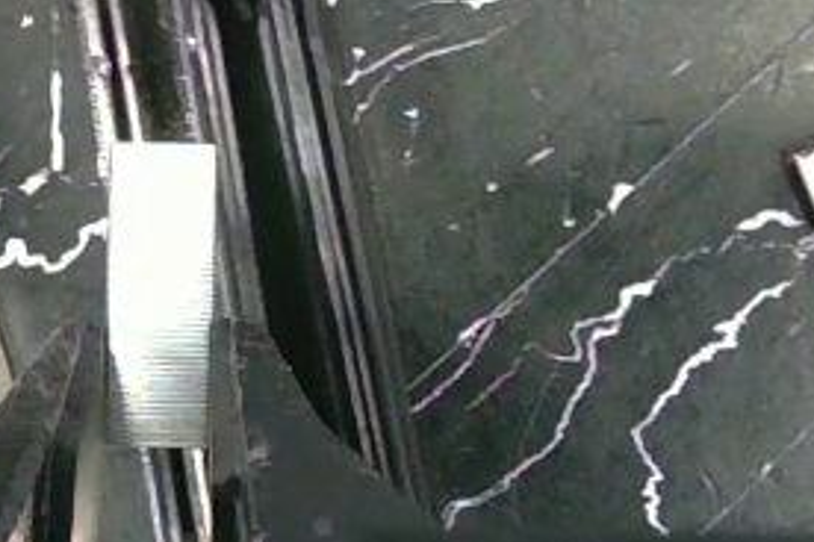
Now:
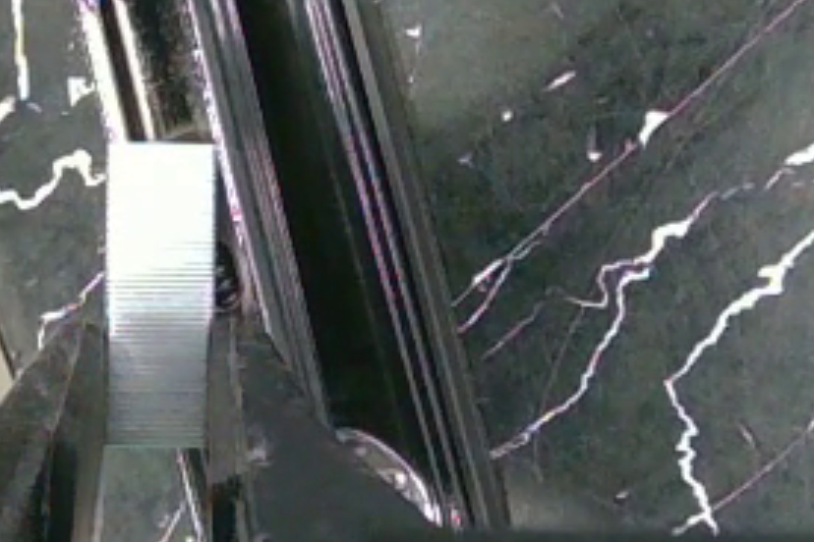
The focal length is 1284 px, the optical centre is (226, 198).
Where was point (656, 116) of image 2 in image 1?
[623, 187]
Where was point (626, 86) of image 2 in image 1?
[597, 161]
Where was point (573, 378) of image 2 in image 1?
[548, 428]
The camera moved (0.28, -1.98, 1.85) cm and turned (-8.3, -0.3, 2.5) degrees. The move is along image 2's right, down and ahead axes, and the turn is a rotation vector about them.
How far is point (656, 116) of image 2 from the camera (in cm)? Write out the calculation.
Match in image 1: (623, 187)
Lens distortion: small
Without the rotation = (623, 187) rotated by (8.3, 0.3, -2.5) degrees = (631, -19)
Parallax in y = -19 − 116 = -135 px
Pixels from centre = -19 − 198 = -217 px
Depth = (focal length × move down − pixels from centre × move ahead) / parallax = (1284 × (-1.98) − (-217) × 1.85) / (-135) = (-2542.32 − (-401.45)) / (-135) = -2140.87 / (-135) = 15.9 cm
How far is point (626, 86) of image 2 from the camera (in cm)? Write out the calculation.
Match in image 1: (597, 161)
Lens distortion: small
Without the rotation = (597, 161) rotated by (8.3, 0.3, -2.5) degrees = (604, -44)
Parallax in y = -44 − 86 = -130 px
Pixels from centre = -44 − 198 = -242 px
Depth = (focal length × move down − pixels from centre × move ahead) / parallax = (1284 × (-1.98) − (-242) × 1.85) / (-130) = (-2542.32 − (-447.7)) / (-130) = -2094.62 / (-130) = 16.1 cm
